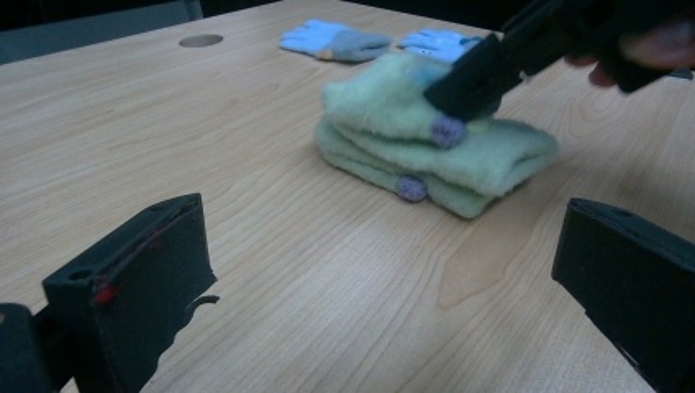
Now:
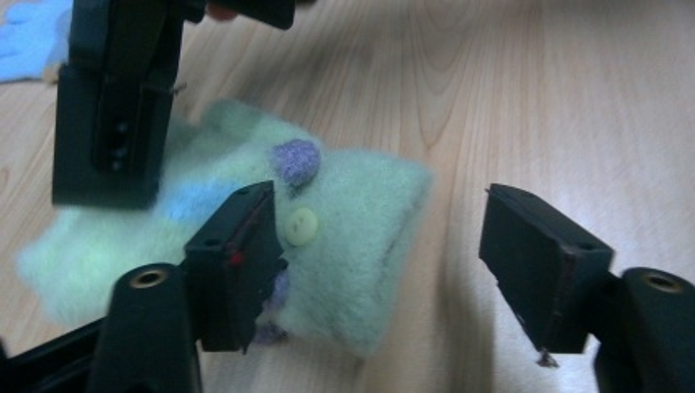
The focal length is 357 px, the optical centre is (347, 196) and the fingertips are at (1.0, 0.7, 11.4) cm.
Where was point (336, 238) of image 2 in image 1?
[477, 152]
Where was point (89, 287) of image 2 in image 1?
[356, 102]
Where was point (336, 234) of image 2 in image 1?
[477, 151]
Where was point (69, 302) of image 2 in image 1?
[342, 106]
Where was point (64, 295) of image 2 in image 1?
[343, 103]
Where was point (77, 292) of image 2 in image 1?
[350, 103]
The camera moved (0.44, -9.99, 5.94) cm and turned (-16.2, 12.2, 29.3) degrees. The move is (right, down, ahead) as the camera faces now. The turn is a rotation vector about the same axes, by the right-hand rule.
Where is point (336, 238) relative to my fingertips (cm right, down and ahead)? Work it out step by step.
Match in image 1: (477, 152)
Lens distortion: small
Without the rotation = (477, 152) rotated by (16.2, -12.2, -29.3) degrees = (341, 8)
Shift in y = 8 - 238 = -230 px
Pixels from centre = 8 - 196 = -188 px
Depth = (focal length · move down - pixels from centre · move ahead) / shift = (357 · (-9.99) - (-188) · 5.94) / (-230) = (-3566.43 - (-1116.72)) / (-230) = -2449.71 / (-230) = 10.7 cm
Right of the camera = (x - centre x) · depth / focal length = (336 - 347) · 10.7 / 357 = -0.3 cm
Down from the camera = (y - centre y) · depth / focal length = (238 - 196) · 10.7 / 357 = 1.3 cm
From the fingertips = (right, down, depth) - fingertips = (-0.3, 1.3, 10.7) - (1.0, 0.7, 11.4) = (-1.3, 0.6, -0.7) cm
Between the fingers? yes
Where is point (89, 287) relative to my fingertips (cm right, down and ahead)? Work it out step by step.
Match in image 1: (356, 102)
Lens distortion: small
Without the rotation = (356, 102) rotated by (16.2, -12.2, -29.3) degrees = (195, 11)
Shift in y = 11 - 287 = -276 px
Pixels from centre = 11 - 196 = -185 px
Depth = (focal length · move down - pixels from centre · move ahead) / shift = (357 · (-9.99) - (-185) · 5.94) / (-276) = (-3566.43 - (-1098.9)) / (-276) = -2467.53 / (-276) = 8.9 cm
Right of the camera = (x - centre x) · depth / focal length = (89 - 347) · 8.9 / 357 = -6.4 cm
Down from the camera = (y - centre y) · depth / focal length = (287 - 196) · 8.9 / 357 = 2.3 cm
From the fingertips = (right, down, depth) - fingertips = (-6.4, 2.3, 8.9) - (1.0, 0.7, 11.4) = (-7.4, 1.6, -2.5) cm
Between the fingers? no
